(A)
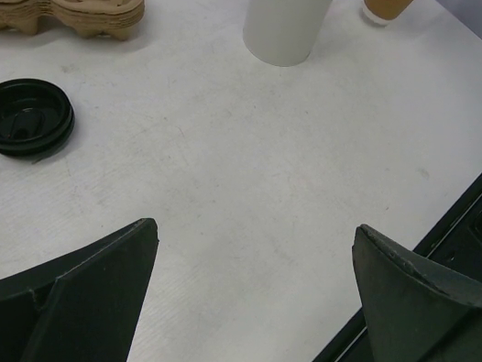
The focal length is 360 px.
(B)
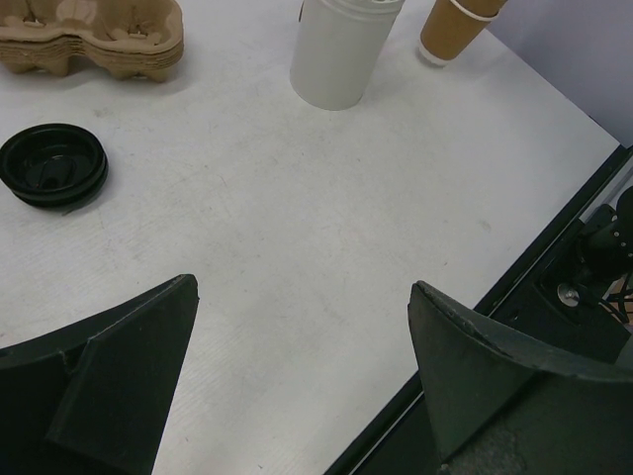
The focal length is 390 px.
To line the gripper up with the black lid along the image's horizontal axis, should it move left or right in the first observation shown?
left

